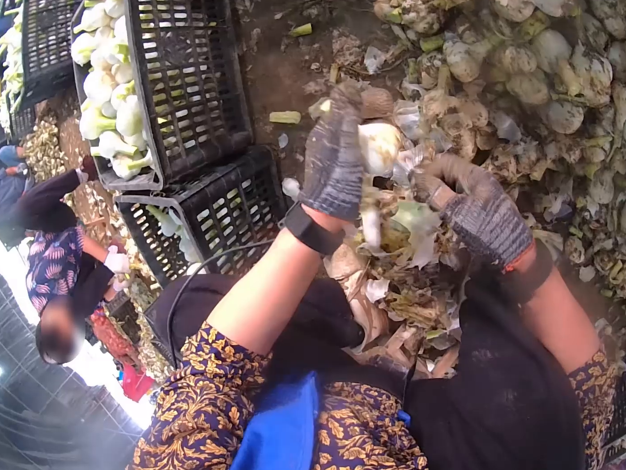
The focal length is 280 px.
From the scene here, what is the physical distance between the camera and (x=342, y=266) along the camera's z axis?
518 mm

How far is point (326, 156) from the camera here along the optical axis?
21.6 centimetres

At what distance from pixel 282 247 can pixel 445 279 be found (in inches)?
12.13

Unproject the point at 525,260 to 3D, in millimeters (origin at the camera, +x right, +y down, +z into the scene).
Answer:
(177, 18, 179)

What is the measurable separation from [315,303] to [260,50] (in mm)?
470

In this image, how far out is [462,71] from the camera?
0.24 meters

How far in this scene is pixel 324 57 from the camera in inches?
14.98

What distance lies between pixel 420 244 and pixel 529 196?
208mm

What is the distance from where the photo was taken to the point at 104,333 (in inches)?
73.63

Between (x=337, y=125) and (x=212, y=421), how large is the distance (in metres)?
0.25

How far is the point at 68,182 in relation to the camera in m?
0.92

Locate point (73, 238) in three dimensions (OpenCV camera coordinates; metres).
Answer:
(-0.998, -0.004, 0.830)

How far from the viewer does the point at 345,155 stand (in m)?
0.21

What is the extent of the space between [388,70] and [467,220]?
0.28 meters

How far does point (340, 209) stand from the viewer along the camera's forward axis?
22.9 cm

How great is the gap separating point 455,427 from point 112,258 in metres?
1.26

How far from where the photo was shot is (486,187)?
20.0 cm

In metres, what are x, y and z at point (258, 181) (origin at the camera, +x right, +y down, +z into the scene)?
(-0.097, -0.098, 0.486)
